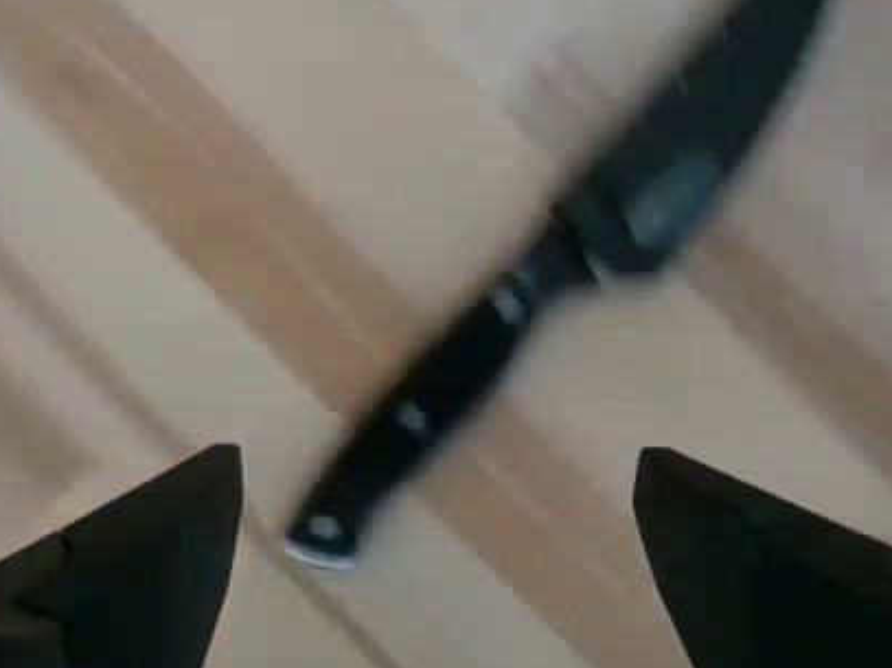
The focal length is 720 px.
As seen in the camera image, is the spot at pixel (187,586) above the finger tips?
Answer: No.
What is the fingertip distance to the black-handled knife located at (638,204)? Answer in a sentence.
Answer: That's about 9.3 cm.
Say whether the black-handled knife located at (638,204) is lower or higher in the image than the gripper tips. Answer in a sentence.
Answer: In the image, the black-handled knife located at (638,204) appears higher than the gripper tips.
